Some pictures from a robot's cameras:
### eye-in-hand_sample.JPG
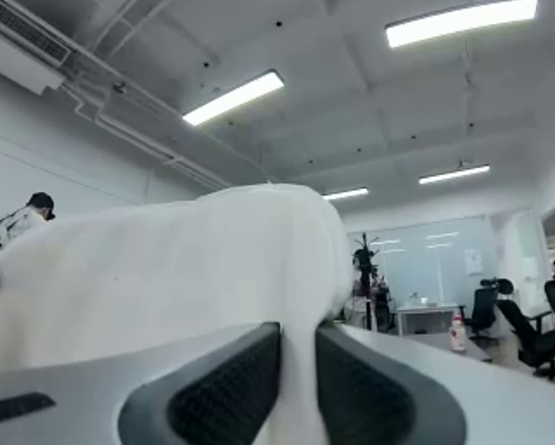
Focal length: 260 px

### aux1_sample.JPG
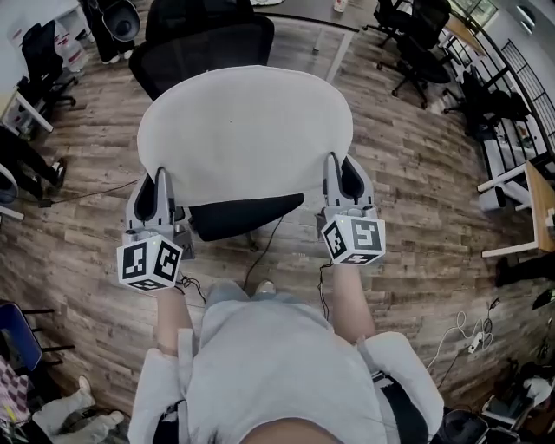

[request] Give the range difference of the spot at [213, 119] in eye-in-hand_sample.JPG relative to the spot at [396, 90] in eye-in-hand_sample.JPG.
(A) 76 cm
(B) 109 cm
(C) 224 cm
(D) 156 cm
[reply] A
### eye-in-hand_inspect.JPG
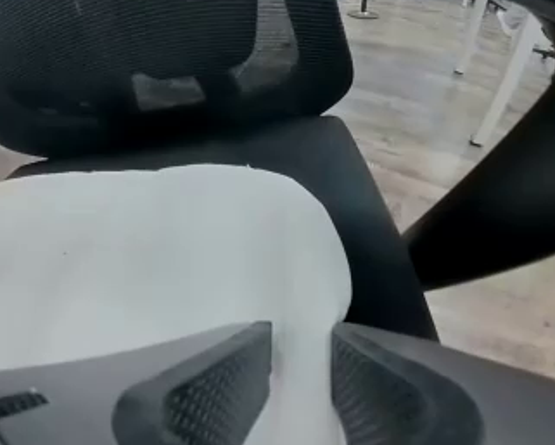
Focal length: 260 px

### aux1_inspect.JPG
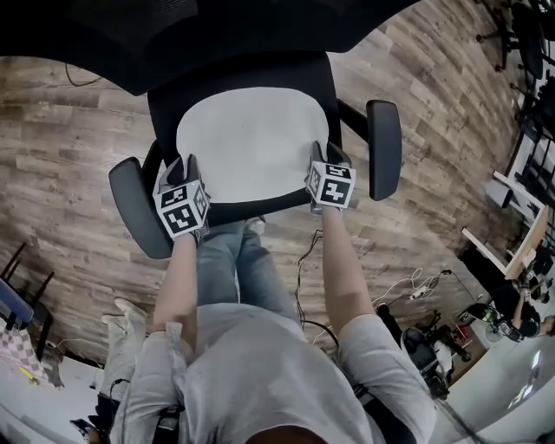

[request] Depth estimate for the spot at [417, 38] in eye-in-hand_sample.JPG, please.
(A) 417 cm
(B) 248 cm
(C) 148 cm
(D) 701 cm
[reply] C
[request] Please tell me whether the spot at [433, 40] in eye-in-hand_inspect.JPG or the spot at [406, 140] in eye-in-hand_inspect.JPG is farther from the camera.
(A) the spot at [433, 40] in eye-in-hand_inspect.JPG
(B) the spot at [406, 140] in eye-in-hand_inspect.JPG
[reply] A
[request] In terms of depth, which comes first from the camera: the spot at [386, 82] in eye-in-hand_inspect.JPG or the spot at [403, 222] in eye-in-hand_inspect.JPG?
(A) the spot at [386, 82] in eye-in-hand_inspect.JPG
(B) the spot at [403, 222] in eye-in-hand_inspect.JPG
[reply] B
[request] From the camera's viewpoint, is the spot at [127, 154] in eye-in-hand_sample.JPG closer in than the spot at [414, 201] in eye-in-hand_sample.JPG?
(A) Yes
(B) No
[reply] A
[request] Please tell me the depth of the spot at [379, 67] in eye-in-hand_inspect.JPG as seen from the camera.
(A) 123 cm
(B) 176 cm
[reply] A
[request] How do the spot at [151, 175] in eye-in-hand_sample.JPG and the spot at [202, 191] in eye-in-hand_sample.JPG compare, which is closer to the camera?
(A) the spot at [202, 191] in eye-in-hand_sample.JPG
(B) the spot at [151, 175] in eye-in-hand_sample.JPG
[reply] B
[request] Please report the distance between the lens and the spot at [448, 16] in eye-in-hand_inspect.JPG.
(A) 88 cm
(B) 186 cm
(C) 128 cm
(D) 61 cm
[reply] B
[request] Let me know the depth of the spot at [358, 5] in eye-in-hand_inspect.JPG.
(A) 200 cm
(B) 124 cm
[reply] A
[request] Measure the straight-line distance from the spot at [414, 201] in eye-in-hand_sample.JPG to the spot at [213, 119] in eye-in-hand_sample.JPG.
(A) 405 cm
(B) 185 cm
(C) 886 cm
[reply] A
